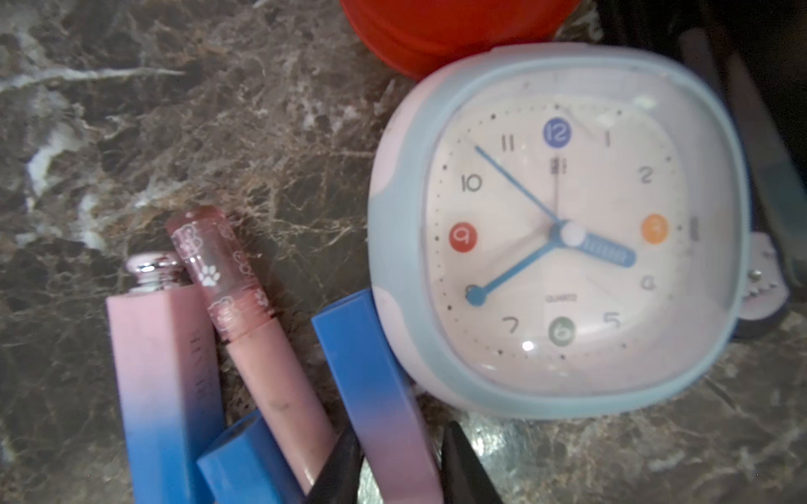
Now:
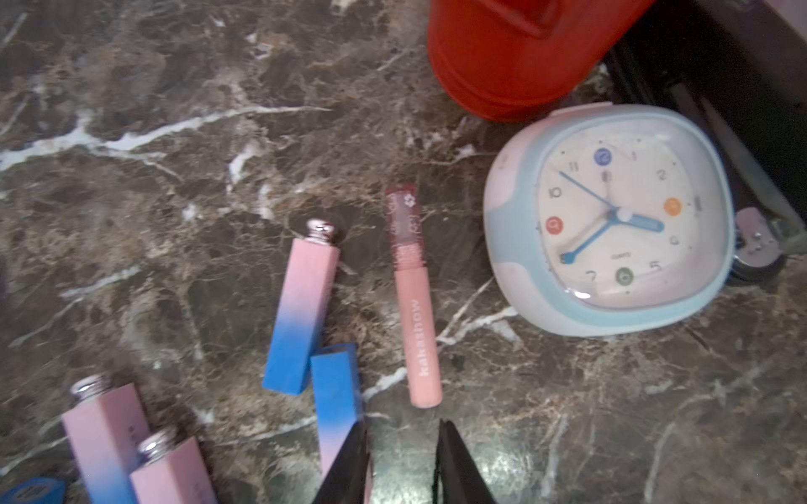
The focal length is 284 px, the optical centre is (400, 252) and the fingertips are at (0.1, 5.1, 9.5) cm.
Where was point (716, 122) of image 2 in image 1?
[744, 100]
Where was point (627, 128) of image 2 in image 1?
[603, 87]
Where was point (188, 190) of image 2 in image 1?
out of view
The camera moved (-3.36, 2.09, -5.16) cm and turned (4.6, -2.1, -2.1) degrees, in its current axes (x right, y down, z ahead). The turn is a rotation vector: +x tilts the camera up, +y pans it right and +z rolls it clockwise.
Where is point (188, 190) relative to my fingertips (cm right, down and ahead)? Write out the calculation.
Match in image 1: out of view, so can't triangulate
Depth ~ 16.2 cm
Right of the camera ~ -12.2 cm
Down from the camera ~ -3.3 cm
Offset = (right, down, depth) - fingertips = (-12.2, -3.3, 16.2) - (0.1, 5.1, 9.5) = (-12.3, -8.4, 6.7) cm
Between the fingers? no
